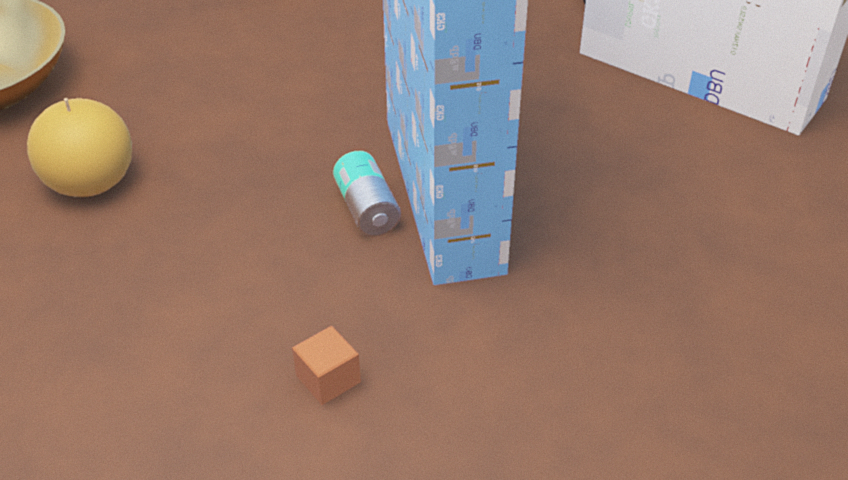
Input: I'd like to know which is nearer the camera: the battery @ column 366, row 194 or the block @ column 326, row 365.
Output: The block.
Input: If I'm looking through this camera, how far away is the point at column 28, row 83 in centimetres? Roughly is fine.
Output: 82 cm.
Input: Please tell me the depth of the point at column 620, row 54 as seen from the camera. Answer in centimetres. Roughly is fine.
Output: 89 cm.
